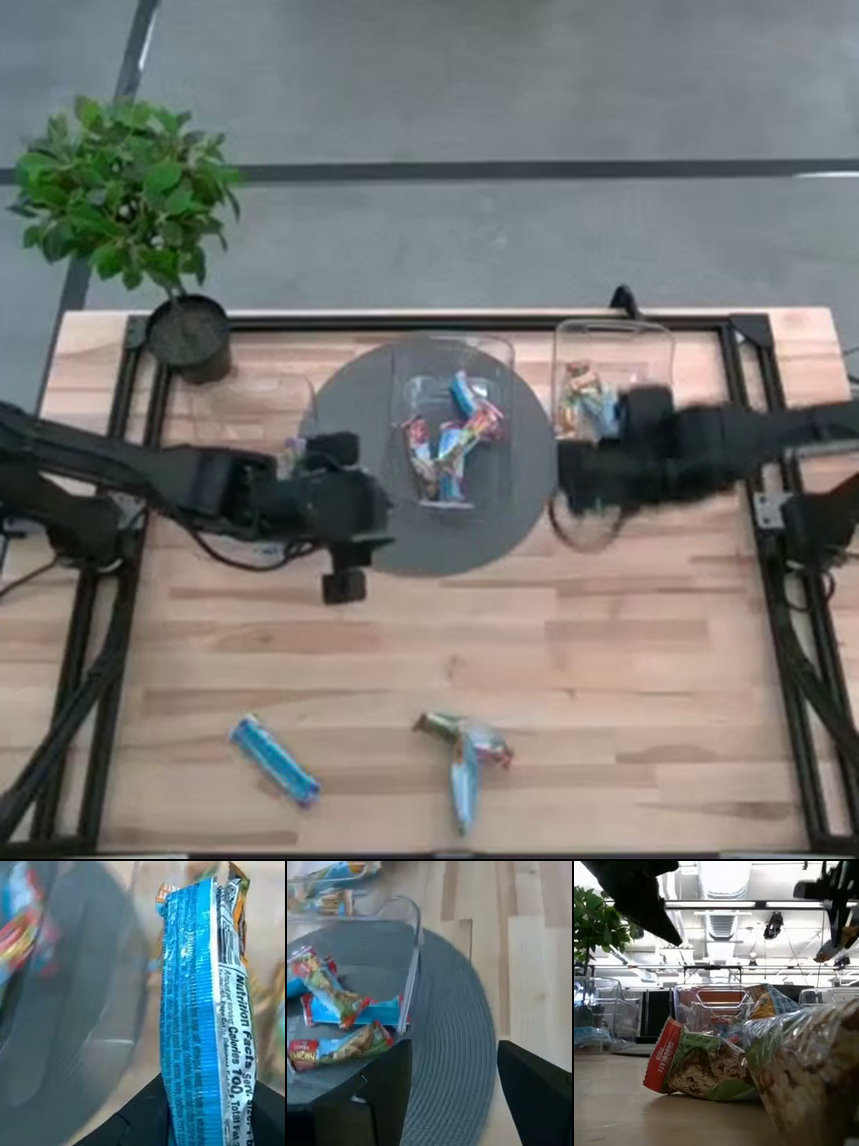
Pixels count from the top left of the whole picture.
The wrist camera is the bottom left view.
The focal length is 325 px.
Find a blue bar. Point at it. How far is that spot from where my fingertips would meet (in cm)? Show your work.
Where the fingertips would meet: at (209, 1089), depth ≈ 10.9 cm
Blue bar: at (203, 1026), depth ≈ 8.4 cm
Ahead = object depth - fingertip depth = 8.4 - 10.9 = -2.5 cm
Right of the fingertips ≈ -0.4 cm
Down from the fingertips ≈ -2.1 cm
Distance = sqrt(ahead^2 + right^2 + down^2) = sqrt((-2.5)^2 + (-0.4)^2 + (-2.1)^2) = 3.3 cm
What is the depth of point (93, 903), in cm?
32.6
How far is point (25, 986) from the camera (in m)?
0.309
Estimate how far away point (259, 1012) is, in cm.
30.0
